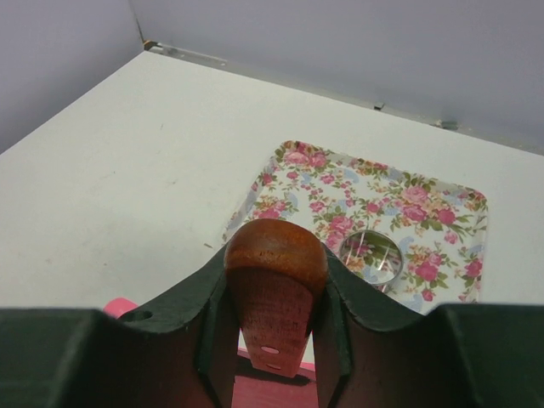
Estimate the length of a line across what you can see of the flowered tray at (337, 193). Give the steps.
True span ≈ 29.5 cm
Opposite edges: (247, 195), (482, 260)
Apparent span = √((482 − 247)² + (260 − 195)²) = 244 px
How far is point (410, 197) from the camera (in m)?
0.49
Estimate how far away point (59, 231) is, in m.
0.47
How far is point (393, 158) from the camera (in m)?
0.55
